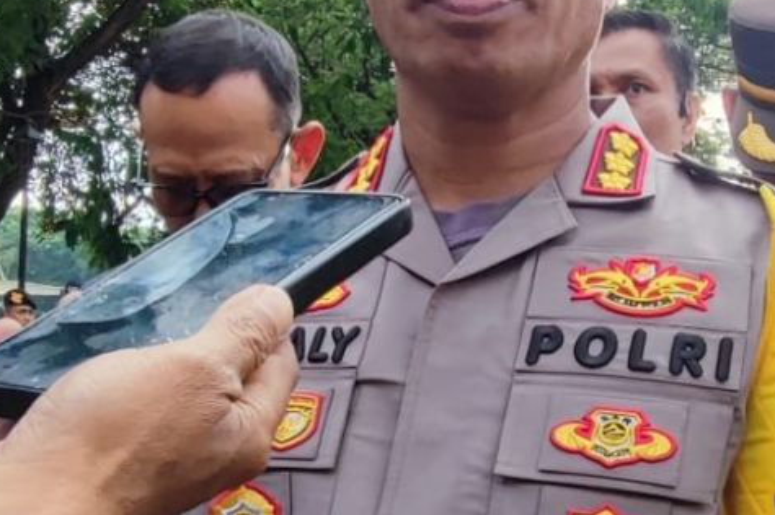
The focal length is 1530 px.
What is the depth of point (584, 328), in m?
0.95
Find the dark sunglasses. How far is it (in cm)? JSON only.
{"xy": [209, 193], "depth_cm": 152.7}
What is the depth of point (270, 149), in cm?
154.4
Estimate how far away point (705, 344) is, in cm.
92.8
